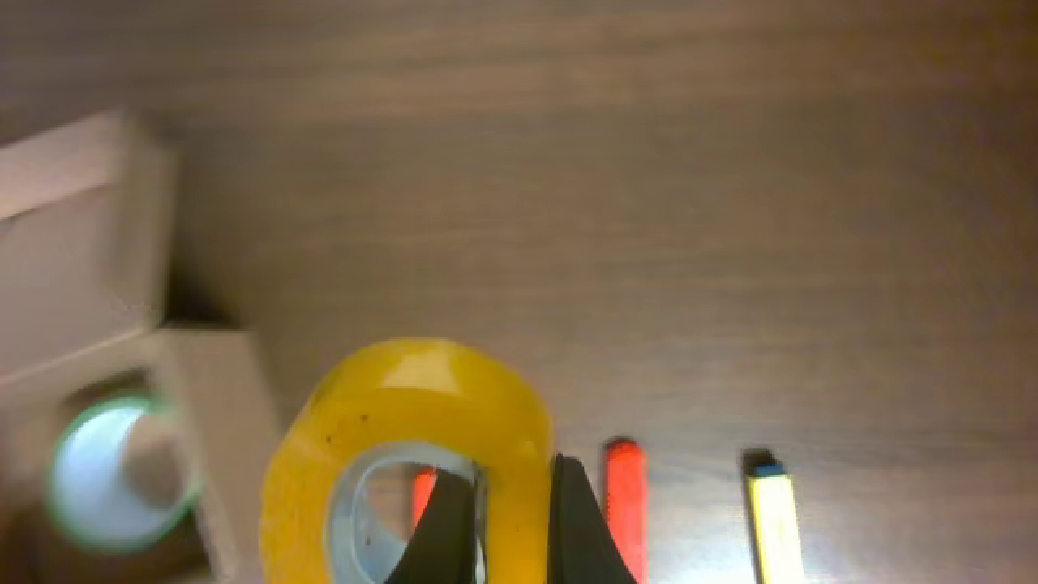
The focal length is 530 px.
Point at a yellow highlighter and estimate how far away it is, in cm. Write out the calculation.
Location: (769, 484)
Opposite edges: (753, 523), (795, 517)
Span in pixels = √((795 - 753)² + (523 - 517)²) = 42 px
Real span ≈ 2.7 cm
Depth = focal length · real span / span in pixels = 530 · 2.7 / 42 = 34.1 cm
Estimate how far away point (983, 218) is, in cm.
37.8
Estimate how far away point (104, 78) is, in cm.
38.6
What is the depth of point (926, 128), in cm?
38.4
